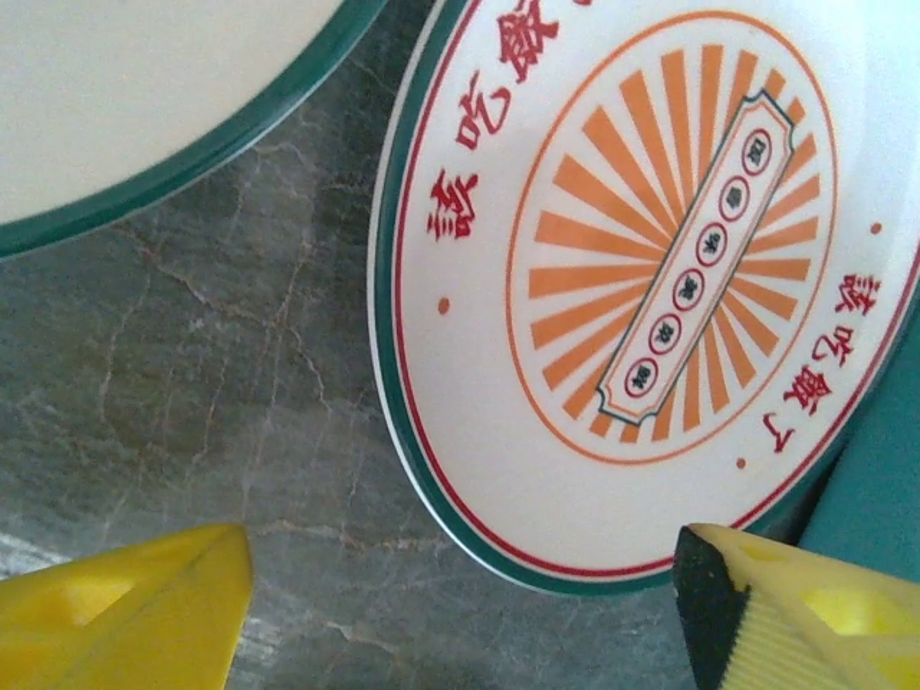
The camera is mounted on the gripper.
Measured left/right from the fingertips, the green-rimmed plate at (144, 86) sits 4 centimetres to the left.
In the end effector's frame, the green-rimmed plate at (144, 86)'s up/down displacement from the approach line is 7 centimetres up.
